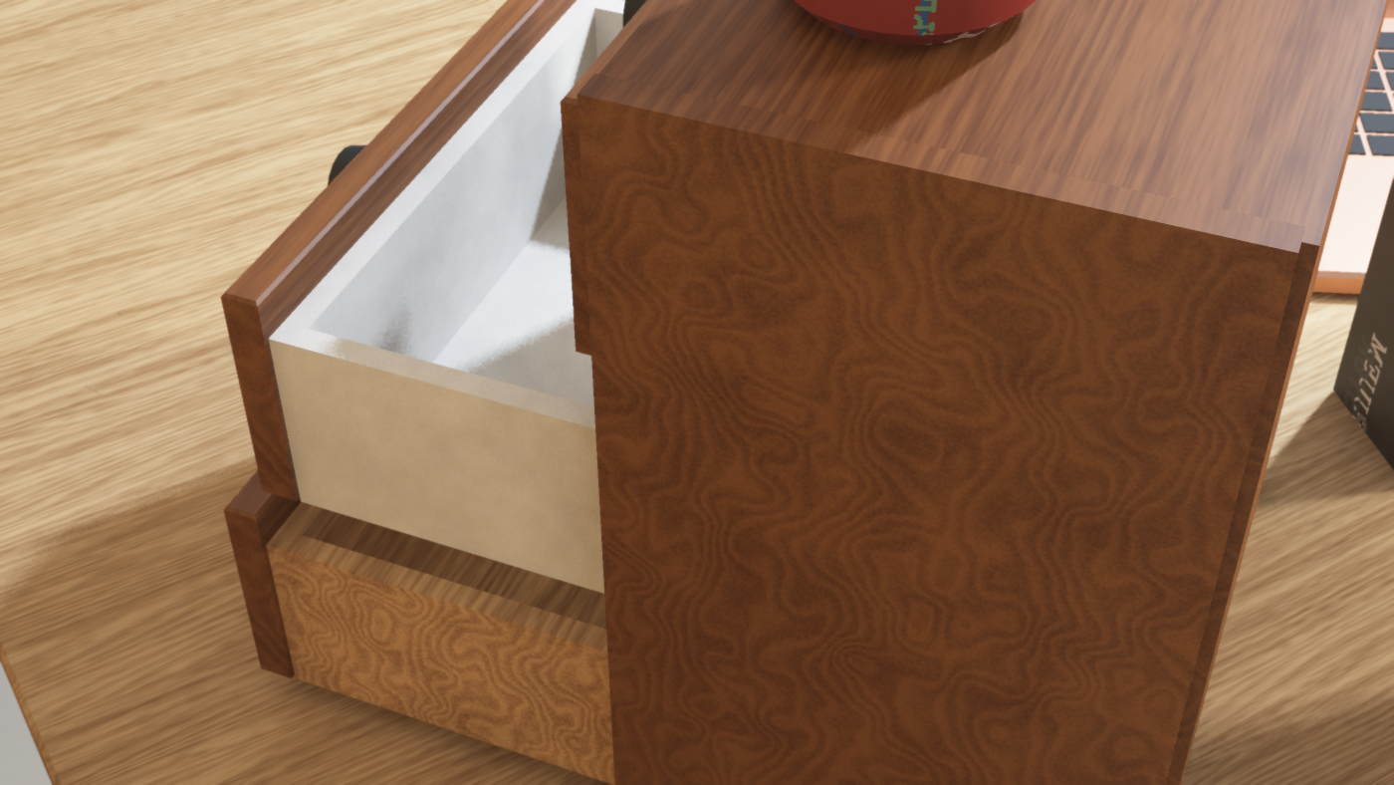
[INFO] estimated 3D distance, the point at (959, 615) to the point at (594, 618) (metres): 0.211
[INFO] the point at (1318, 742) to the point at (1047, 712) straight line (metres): 0.191
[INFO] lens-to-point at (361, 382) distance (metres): 0.531
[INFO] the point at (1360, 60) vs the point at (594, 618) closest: point at (1360, 60)
